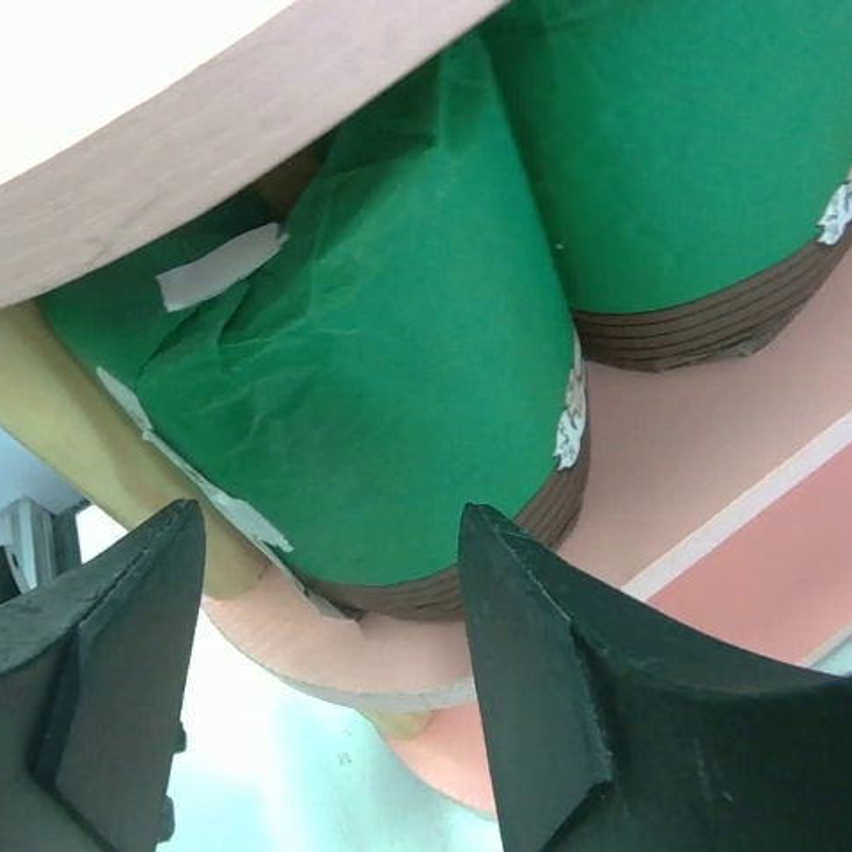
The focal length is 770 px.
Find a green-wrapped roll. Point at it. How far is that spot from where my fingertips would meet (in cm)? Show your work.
Where the fingertips would meet: at (329, 519), depth ~ 14.9 cm
Green-wrapped roll: at (354, 389), depth ~ 14.6 cm
Ahead = object depth - fingertip depth = 14.6 - 14.9 = -0.3 cm
Right of the fingertips ~ 0.5 cm
Down from the fingertips ~ -2.5 cm
Straight-line distance = sqrt(ahead**2 + right**2 + down**2) = sqrt((-0.3)**2 + 0.5**2 + (-2.5)**2) = 2.6 cm
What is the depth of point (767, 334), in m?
0.21
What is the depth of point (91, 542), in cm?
58.2
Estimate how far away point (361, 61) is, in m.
0.09
